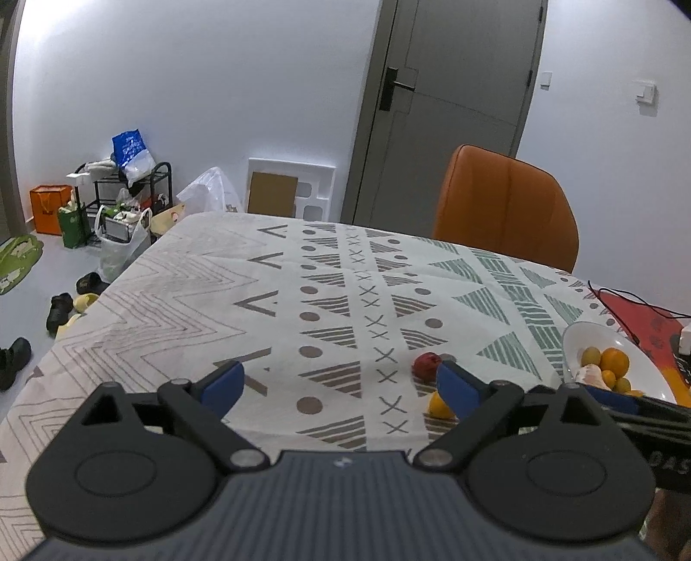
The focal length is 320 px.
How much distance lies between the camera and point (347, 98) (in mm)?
1393

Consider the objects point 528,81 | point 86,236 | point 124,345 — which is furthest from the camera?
point 86,236

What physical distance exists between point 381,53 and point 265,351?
158.2 cm

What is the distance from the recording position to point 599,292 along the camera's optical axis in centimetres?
50.4

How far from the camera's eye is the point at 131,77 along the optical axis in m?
1.206

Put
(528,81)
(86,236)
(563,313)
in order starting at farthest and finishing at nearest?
(86,236), (528,81), (563,313)

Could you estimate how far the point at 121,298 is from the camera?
0.268 meters

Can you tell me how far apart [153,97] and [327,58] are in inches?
37.93

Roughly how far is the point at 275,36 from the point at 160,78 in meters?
0.665

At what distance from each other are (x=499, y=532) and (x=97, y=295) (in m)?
1.711

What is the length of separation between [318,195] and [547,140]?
1239 millimetres

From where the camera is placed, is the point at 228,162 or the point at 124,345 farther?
the point at 228,162

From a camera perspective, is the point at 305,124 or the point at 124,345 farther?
the point at 305,124

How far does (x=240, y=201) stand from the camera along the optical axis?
163.7 cm

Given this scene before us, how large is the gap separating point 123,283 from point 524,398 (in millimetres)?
360

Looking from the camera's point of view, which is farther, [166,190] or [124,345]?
[166,190]

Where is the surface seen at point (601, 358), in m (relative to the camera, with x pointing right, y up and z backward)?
(0.303, -0.083, -0.278)

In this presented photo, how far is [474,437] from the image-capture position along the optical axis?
65 mm

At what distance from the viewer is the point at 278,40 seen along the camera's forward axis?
1205 millimetres

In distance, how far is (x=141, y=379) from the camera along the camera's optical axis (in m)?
0.201

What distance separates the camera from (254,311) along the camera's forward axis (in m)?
0.291

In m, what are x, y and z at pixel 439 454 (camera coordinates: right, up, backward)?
(0.021, -0.036, -0.061)

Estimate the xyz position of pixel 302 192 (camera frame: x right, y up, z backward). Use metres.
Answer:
(-0.212, 0.505, -1.642)
